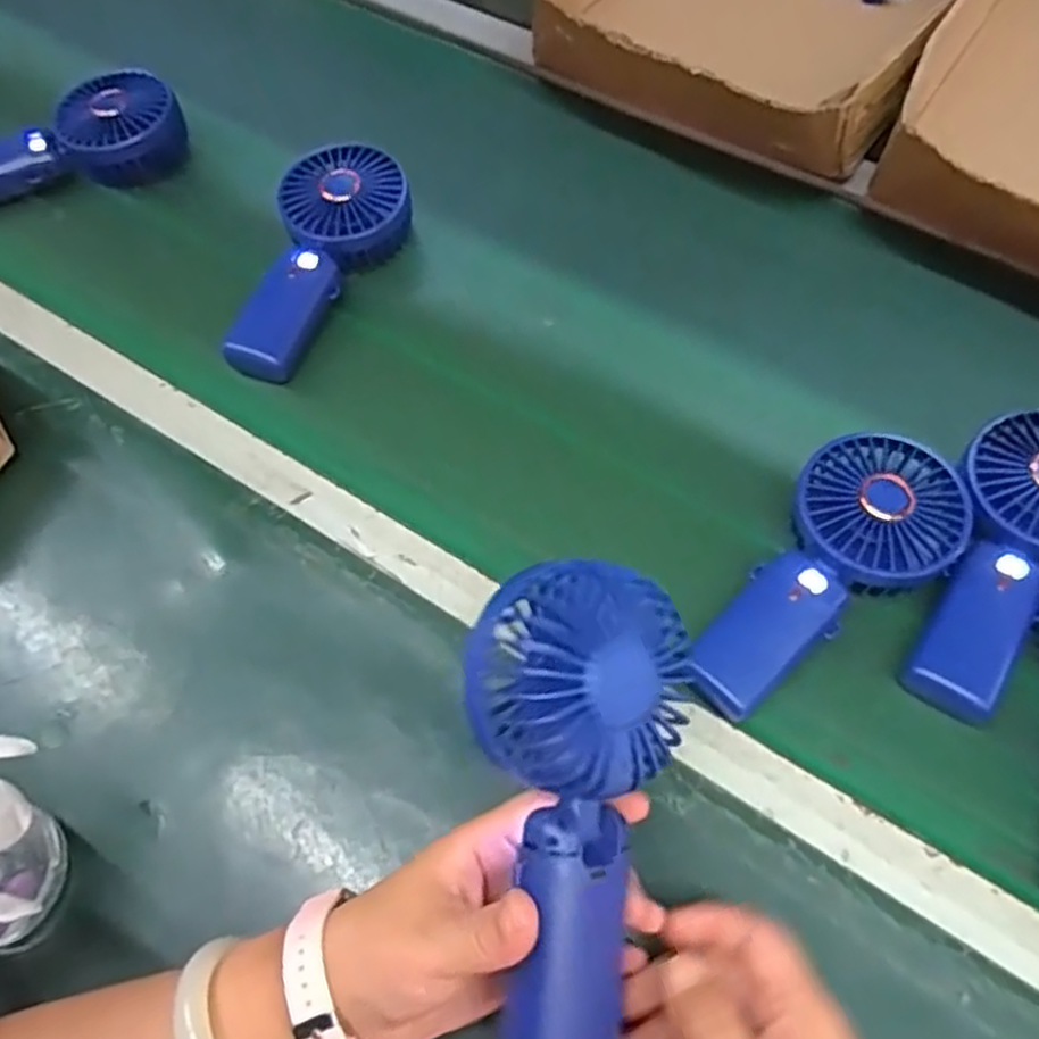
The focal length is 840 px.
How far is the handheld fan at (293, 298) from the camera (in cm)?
56.6
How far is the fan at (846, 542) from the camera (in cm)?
45.3
